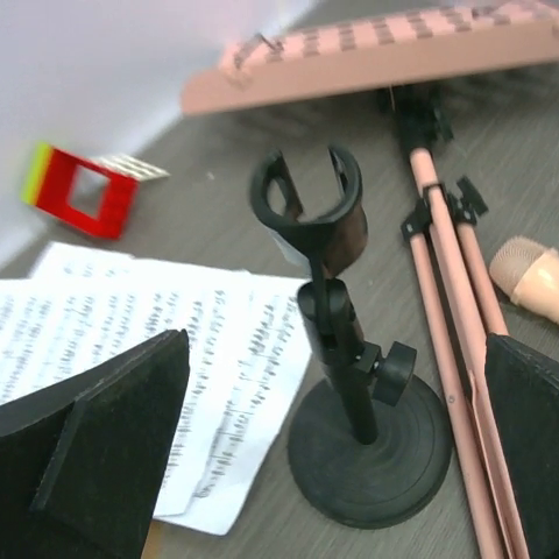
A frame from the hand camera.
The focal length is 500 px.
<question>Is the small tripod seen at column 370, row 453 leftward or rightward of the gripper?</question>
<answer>right</answer>
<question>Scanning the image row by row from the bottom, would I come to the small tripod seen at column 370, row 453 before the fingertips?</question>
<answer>yes</answer>
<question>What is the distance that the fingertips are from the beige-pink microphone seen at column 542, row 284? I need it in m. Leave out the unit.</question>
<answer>0.252</answer>
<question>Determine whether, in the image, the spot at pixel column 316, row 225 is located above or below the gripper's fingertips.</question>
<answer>above</answer>
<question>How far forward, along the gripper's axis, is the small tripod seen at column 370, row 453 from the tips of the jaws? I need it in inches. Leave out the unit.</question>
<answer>1.7</answer>
